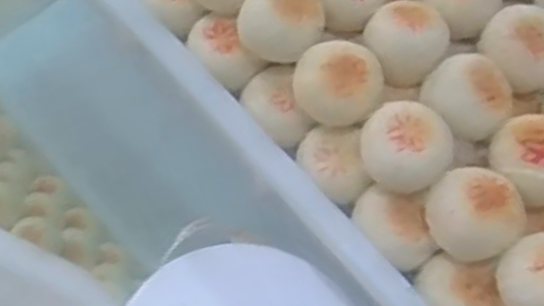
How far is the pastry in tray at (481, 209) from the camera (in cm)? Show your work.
Edge pixels: (424, 215), (526, 215)
Real span ~ 5.2 cm
Span in pixels = 526 - 424 = 102 px
Focal length ~ 800 px
Depth = focal length * real span / span in pixels = 800 * 5.2 / 102 = 40.8 cm
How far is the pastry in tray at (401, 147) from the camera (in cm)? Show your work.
Edge pixels: (360, 147), (454, 147)
Real span ~ 5.0 cm
Span in pixels = 454 - 360 = 94 px
Depth = focal length * real span / span in pixels = 800 * 5.0 / 94 = 42.6 cm
